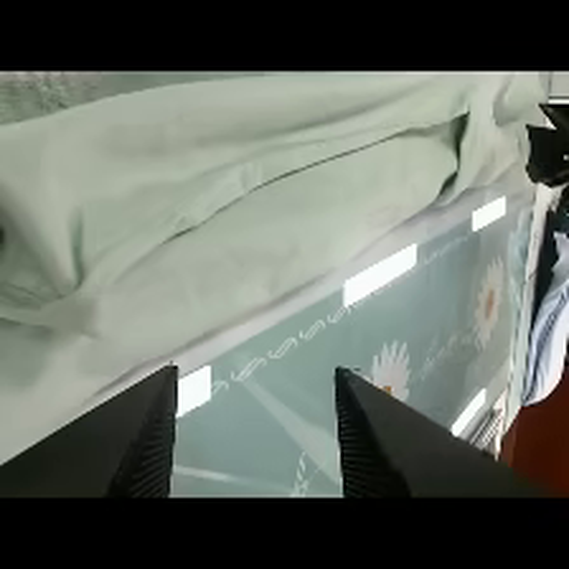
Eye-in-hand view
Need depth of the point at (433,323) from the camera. I'd estimate 0.584m.
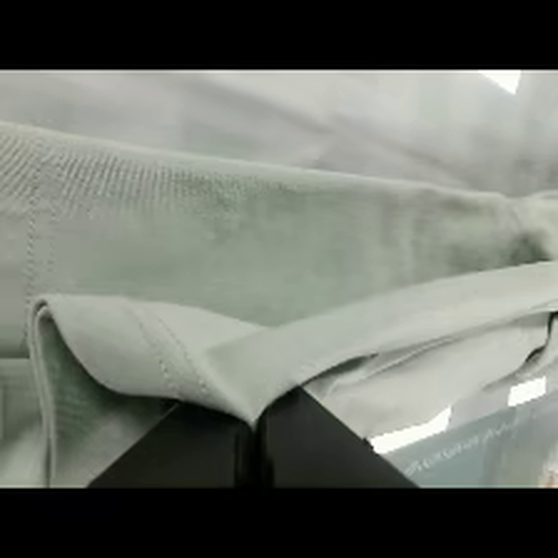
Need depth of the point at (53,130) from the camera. I'd estimate 0.178m.
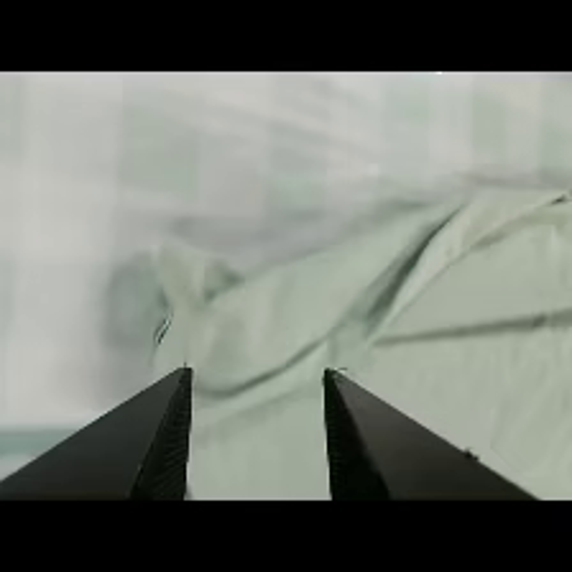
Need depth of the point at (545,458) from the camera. I'd estimate 0.452m.
